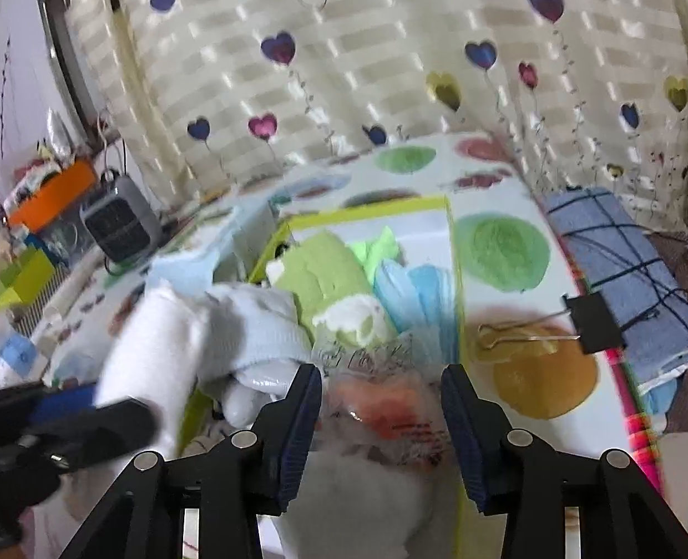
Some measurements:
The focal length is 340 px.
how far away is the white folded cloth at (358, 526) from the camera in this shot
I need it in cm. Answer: About 9.8 cm from the camera.
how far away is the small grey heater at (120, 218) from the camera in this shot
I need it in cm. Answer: About 43.0 cm from the camera.
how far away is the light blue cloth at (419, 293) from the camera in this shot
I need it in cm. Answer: About 19.9 cm from the camera.
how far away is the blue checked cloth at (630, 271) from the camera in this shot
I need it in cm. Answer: About 37.4 cm from the camera.
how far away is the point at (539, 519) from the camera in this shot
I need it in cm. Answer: About 4.6 cm from the camera.
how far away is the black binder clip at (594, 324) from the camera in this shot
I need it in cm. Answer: About 17.1 cm from the camera.
